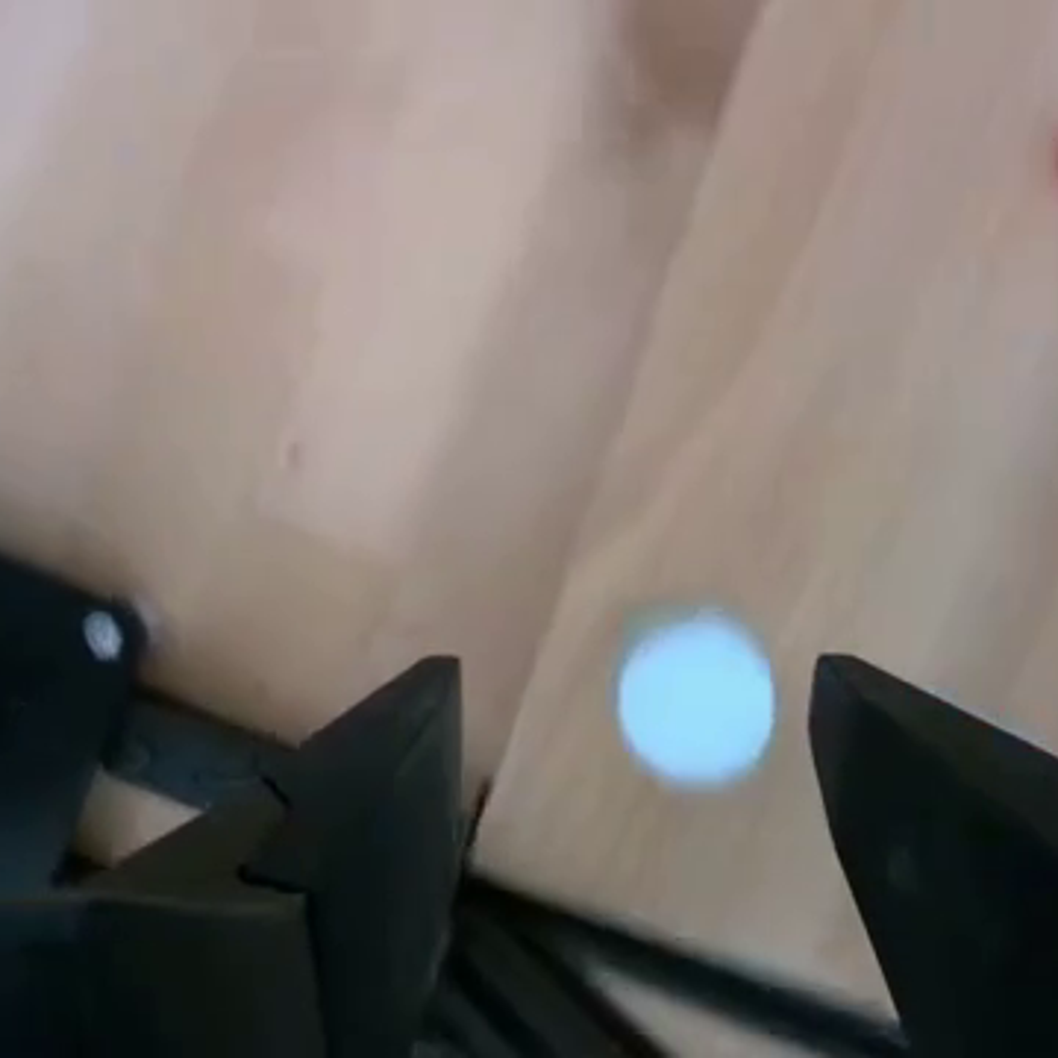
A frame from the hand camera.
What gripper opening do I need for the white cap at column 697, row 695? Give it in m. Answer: Somewhere near 0.037 m.
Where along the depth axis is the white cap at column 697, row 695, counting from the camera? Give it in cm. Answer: The white cap at column 697, row 695 sits about 21.6 cm away.
